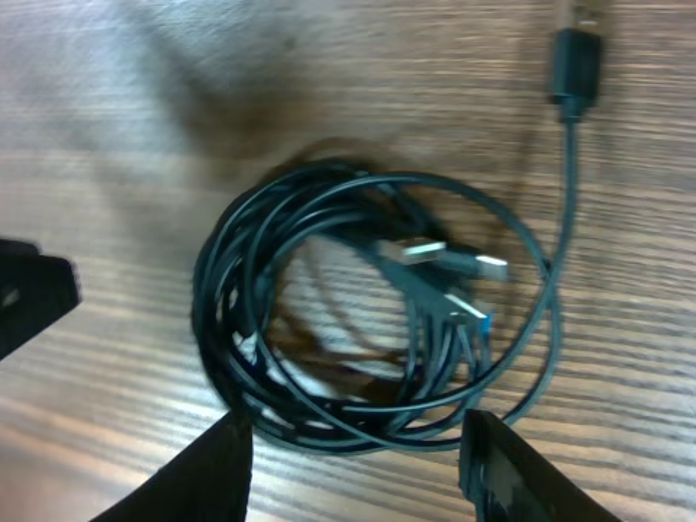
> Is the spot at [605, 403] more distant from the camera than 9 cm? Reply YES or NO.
YES
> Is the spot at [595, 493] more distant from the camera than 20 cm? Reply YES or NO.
NO
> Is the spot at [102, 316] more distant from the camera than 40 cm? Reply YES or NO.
NO
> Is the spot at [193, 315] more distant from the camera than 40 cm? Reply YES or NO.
NO
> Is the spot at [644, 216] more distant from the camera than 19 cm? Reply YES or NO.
NO
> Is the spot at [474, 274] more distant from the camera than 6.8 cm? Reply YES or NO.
YES
